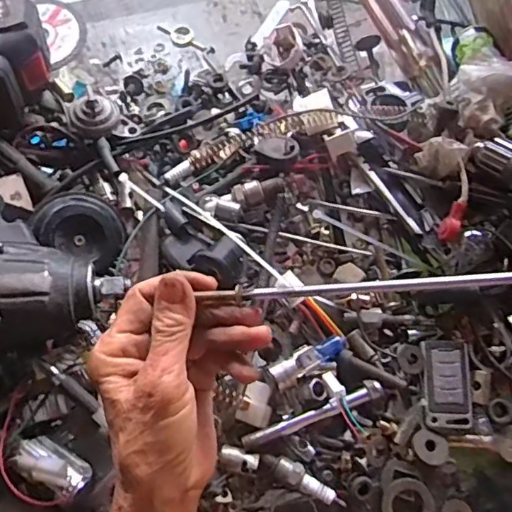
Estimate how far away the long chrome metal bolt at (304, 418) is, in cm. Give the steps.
Opposite edges: (242, 444), (380, 386)
Physical size ≈ 9.9 cm
Size in pixels = √((380 - 242)² + (444 - 386)²) = 150 px
Focal length ≈ 540 px
Distance = focal length × physical size / size in pixels = 540 × 9.9 / 150 = 35.6 cm
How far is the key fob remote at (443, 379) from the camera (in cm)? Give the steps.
Opposite edges: (444, 341), (450, 429)
Physical size ≈ 6.1 cm
Size in pixels = √((450 - 444)² + (429 - 341)²) = 88 px
Distance = focal length × physical size / size in pixels = 540 × 6.1 / 88 = 37.4 cm
